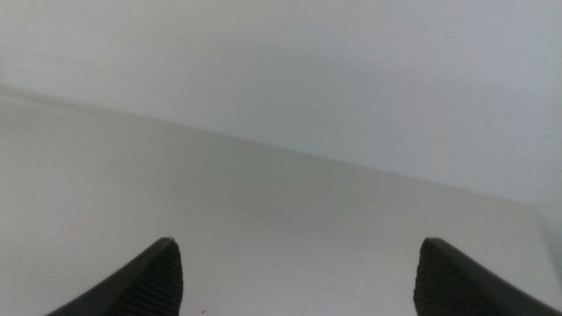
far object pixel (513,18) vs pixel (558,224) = pixel (558,224)
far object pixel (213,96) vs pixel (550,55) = pixel (213,96)
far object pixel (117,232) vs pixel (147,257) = pixel (117,232)
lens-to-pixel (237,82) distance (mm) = 637
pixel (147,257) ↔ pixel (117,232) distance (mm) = 412
